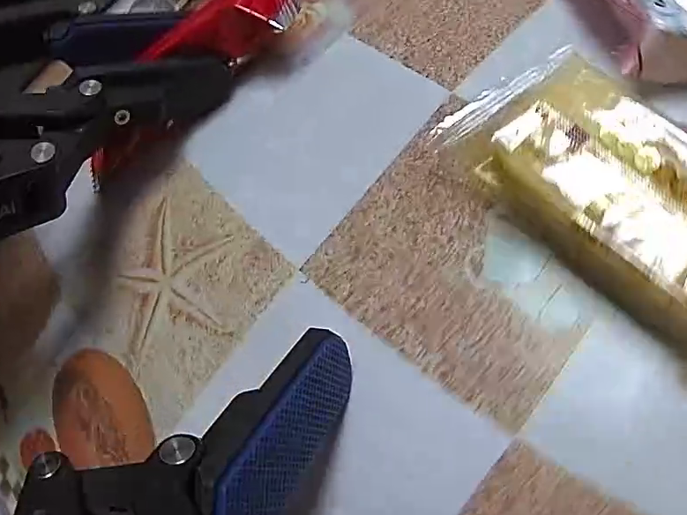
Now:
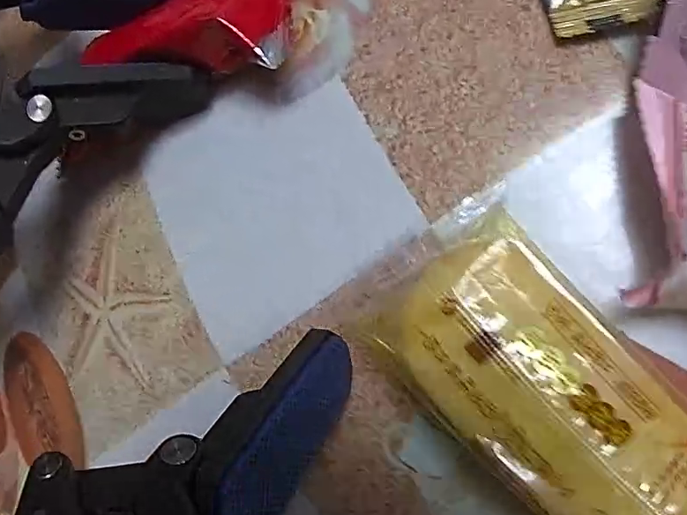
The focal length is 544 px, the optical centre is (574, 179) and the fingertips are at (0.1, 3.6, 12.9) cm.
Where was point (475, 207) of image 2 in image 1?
[484, 70]
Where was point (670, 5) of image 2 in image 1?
out of view
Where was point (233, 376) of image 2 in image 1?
[309, 274]
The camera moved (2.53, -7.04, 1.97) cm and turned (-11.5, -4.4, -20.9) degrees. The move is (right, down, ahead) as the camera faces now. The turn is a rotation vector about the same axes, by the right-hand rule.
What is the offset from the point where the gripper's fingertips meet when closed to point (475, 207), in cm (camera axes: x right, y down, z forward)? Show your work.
Same point in image 1: (484, 70)
Lens distortion: small
Without the rotation = (484, 70) rotated by (11.5, 4.4, 20.9) degrees = (589, -66)
Parallax in y = -66 - 207 = -273 px
Pixels from centre = -66 - 179 = -245 px
Depth = (focal length * move down - pixels from centre * move ahead) / parallax = (544 * (-7.04) - (-245) * 1.97) / (-273) = (-3829.76 - (-482.65)) / (-273) = -3347.11 / (-273) = 12.3 cm
Right of the camera = (x - centre x) * depth / focal length = (475 - 574) * 12.3 / 544 = -2.2 cm
Down from the camera = (y - centre y) * depth / focal length = (207 - 179) * 12.3 / 544 = 0.6 cm
From the fingertips = (right, down, depth) - fingertips = (-2.2, 0.6, 12.3) - (0.1, 3.6, 12.9) = (-2.3, -3.0, -0.6) cm
Between the fingers? no
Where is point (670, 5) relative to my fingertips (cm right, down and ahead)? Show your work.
Same point in image 1: out of view, so can't triangulate
Estimated depth ~ 12.5 cm
Right of the camera ~ 2.3 cm
Down from the camera ~ -4.2 cm
From the fingertips = (right, down, depth) - fingertips = (2.3, -4.2, 12.5) - (0.1, 3.6, 12.9) = (2.2, -7.8, -0.4) cm
Between the fingers? no
